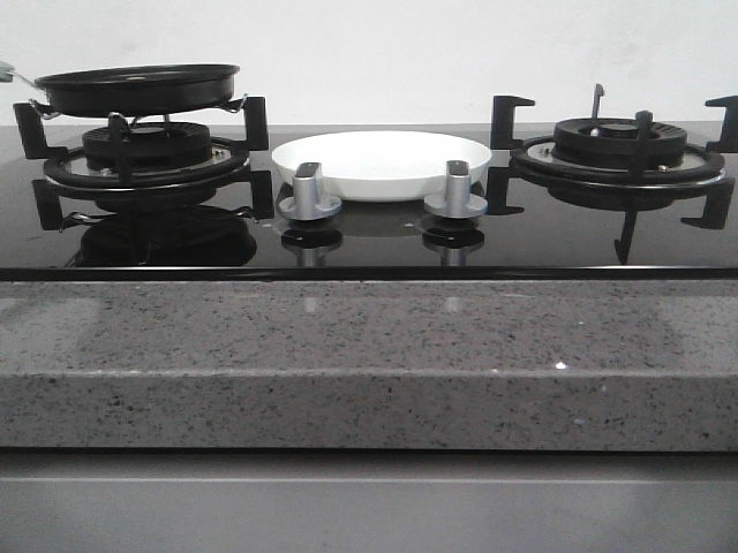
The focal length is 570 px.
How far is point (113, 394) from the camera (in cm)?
23.9
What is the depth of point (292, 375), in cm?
23.4
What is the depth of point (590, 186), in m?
0.456
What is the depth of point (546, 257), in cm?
84.9
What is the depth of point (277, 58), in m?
0.761
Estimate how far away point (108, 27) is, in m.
0.750
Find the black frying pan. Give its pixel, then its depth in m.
(162, 90), 0.432 m
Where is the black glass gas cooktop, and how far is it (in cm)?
(310, 236), 36.0 cm
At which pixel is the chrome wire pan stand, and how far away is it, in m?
(45, 110), 0.503 m
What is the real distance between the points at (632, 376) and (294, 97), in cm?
64.9
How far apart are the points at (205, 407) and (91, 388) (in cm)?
4.8
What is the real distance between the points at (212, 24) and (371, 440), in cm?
67.7
